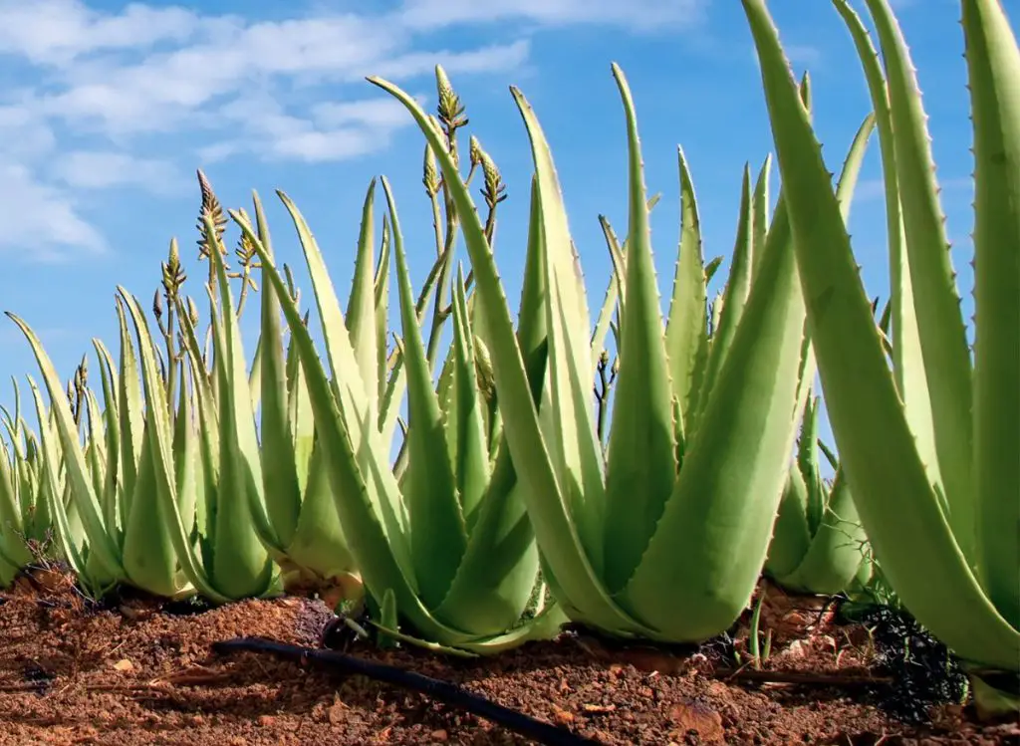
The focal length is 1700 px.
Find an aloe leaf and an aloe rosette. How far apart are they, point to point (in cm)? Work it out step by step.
Aloe leaf: pixel (516, 387), depth ≈ 173.1 cm
Aloe rosette: pixel (654, 466), depth ≈ 179.2 cm
Gap across the image ≈ 16.8 cm
Depth gap = 179.2 − 173.1 = 6.1 cm
Straight-line distance = √(gap across the image² + depth gap²) = √(16.8² + 6.1²) = 17.9 cm
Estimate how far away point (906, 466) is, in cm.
146.0
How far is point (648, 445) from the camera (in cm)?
179.0
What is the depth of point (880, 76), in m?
1.514
